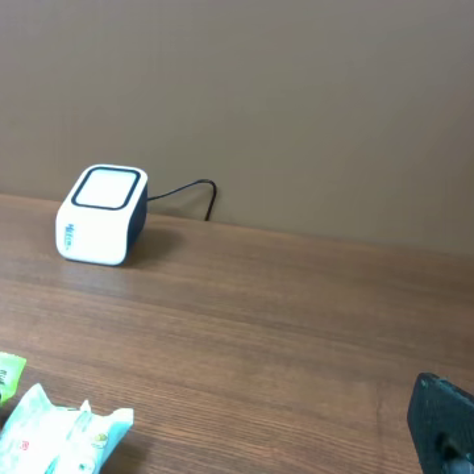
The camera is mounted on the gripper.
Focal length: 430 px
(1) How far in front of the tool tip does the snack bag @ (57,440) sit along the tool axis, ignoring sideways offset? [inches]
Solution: about 4.3 in
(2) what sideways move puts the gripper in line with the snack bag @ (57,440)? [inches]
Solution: left by 3.5 in
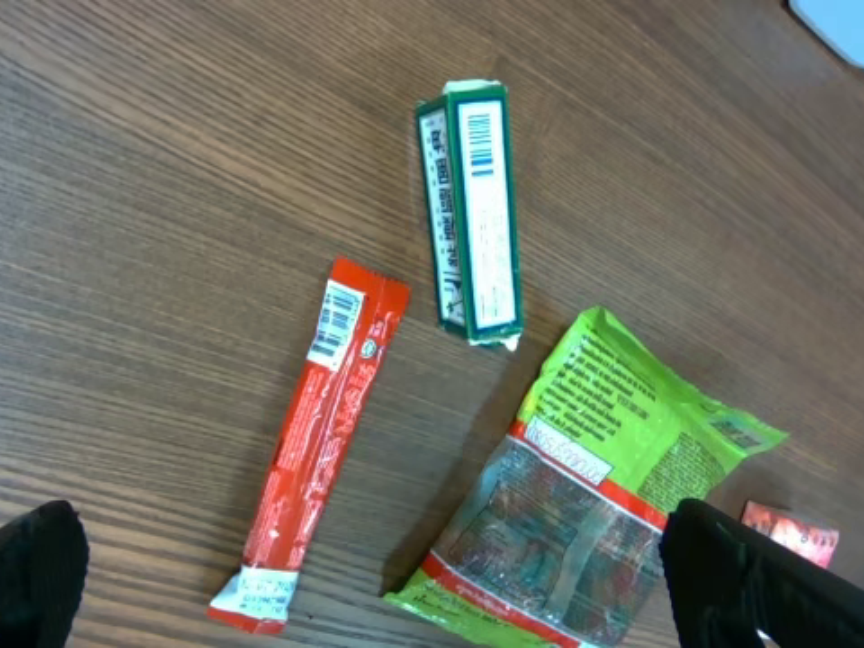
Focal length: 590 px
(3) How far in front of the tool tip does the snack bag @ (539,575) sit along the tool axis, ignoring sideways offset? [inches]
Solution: about 4.8 in
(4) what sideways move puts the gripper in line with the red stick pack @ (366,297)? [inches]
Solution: left by 0.2 in
